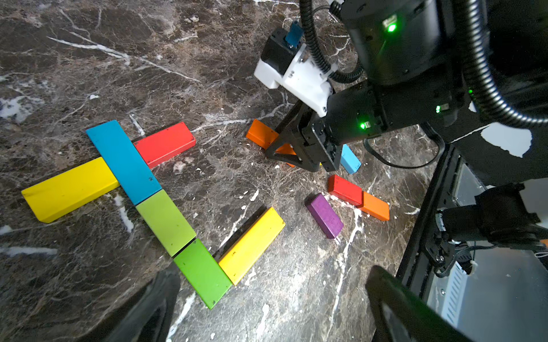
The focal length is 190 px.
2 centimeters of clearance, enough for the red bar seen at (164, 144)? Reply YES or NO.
NO
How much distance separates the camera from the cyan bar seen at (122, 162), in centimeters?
Roughly 20.1 centimeters
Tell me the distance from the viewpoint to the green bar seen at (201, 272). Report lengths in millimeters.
Roughly 197 millimeters
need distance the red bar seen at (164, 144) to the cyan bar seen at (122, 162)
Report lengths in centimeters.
Roughly 4.4 centimeters
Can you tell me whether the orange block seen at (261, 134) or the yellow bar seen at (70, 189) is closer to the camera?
The yellow bar
